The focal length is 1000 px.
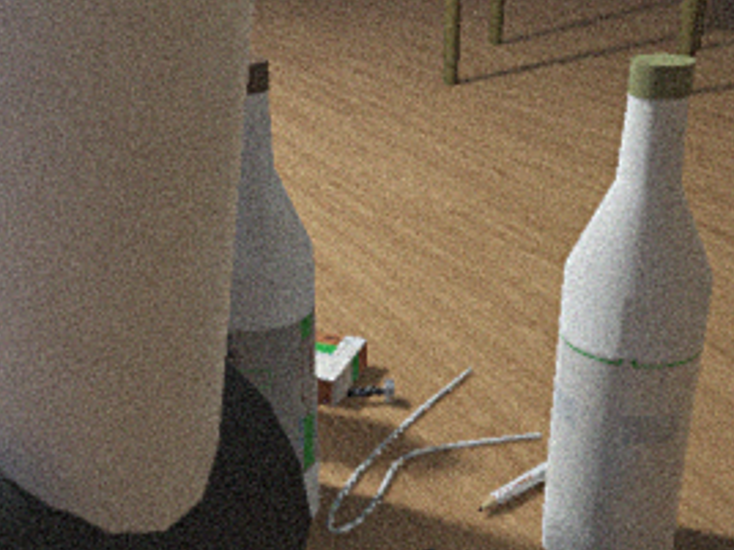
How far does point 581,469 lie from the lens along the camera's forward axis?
0.591 metres

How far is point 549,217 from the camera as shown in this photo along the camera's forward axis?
3.912 ft

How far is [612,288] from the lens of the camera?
544 mm

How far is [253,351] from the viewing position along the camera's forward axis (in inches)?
23.16

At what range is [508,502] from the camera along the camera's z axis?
0.683 metres
